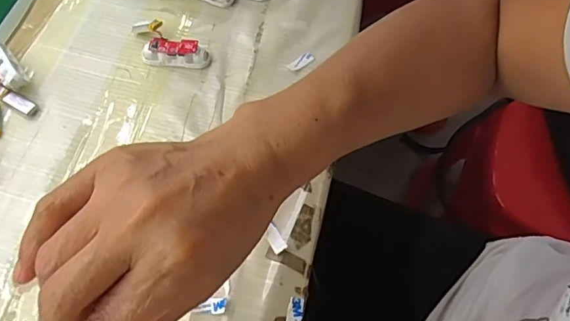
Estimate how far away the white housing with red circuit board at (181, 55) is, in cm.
43.6
